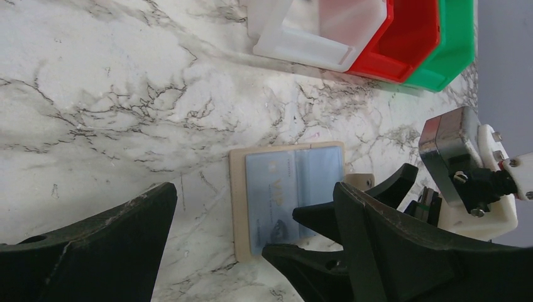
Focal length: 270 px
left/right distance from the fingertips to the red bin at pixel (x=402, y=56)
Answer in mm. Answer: Taken left-right from the claw, the red bin at pixel (x=402, y=56) is located 184 mm to the right.
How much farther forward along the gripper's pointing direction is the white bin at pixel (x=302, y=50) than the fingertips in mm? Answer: The forward offset of the white bin at pixel (x=302, y=50) from the gripper's fingertips along the gripper's axis is 151 mm.
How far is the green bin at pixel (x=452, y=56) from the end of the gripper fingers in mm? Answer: From the fingertips, the distance to the green bin at pixel (x=452, y=56) comes to 417 mm.
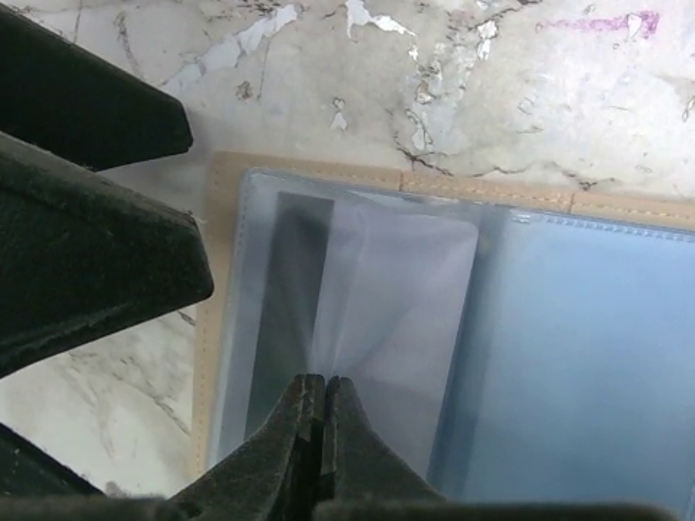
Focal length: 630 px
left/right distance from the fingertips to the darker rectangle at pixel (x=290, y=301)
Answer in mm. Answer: Taken left-right from the claw, the darker rectangle at pixel (x=290, y=301) is located 10 mm to the left.
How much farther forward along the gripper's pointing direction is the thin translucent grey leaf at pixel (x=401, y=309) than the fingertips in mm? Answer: The forward offset of the thin translucent grey leaf at pixel (x=401, y=309) from the gripper's fingertips along the gripper's axis is 18 mm.
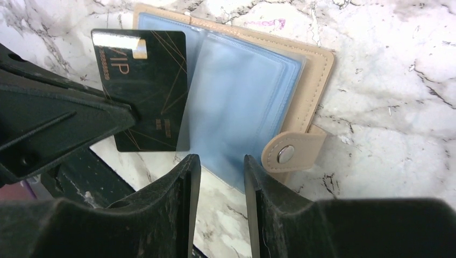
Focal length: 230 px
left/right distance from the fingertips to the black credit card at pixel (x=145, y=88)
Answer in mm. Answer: Taken left-right from the claw, the black credit card at pixel (x=145, y=88) is located 49 mm to the left.
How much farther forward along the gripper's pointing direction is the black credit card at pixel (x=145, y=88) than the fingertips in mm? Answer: The forward offset of the black credit card at pixel (x=145, y=88) from the gripper's fingertips along the gripper's axis is 35 mm.
